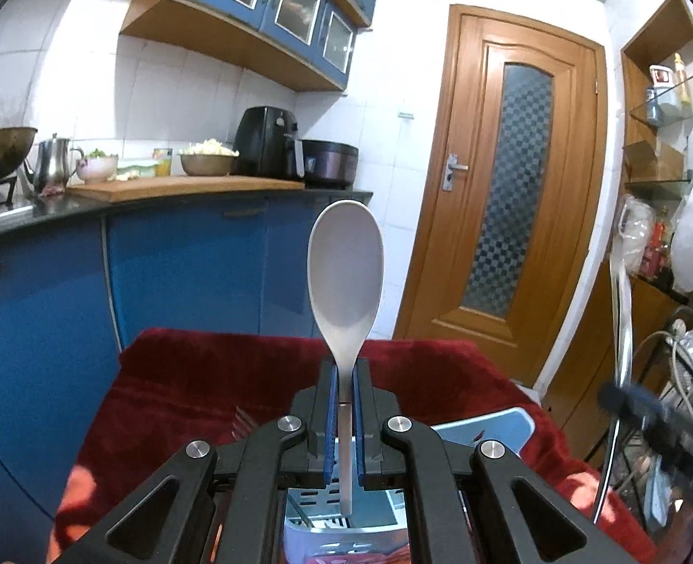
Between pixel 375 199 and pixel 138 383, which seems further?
pixel 375 199

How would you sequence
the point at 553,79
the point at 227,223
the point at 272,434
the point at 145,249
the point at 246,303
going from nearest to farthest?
1. the point at 272,434
2. the point at 145,249
3. the point at 227,223
4. the point at 246,303
5. the point at 553,79

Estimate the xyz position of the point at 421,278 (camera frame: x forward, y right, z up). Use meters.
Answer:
(1.475, 0.381, 0.020)

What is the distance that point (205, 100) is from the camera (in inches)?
37.25

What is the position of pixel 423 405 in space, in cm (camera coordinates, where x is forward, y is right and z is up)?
(34.7, 9.8, -15.7)

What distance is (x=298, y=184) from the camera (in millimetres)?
853

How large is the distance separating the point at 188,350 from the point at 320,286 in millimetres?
349

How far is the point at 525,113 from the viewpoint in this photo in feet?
3.483

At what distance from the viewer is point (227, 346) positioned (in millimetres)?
398

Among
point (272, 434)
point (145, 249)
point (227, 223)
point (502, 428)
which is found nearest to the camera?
point (272, 434)

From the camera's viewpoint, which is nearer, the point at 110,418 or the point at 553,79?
the point at 110,418

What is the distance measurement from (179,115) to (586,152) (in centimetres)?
177.1

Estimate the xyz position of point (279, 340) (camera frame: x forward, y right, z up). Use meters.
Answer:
(0.439, -0.102, -0.089)

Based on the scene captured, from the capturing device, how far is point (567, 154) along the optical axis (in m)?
1.021

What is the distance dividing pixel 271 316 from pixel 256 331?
8.2 centimetres

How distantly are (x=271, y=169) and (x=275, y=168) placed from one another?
1.8 centimetres

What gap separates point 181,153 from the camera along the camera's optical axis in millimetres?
756

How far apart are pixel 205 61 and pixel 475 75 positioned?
121.8 cm

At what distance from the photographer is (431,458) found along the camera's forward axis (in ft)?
0.199

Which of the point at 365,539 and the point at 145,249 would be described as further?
the point at 145,249

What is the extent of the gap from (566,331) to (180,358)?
1584mm

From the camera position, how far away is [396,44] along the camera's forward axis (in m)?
1.173

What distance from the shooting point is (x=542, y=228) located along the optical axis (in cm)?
117.5
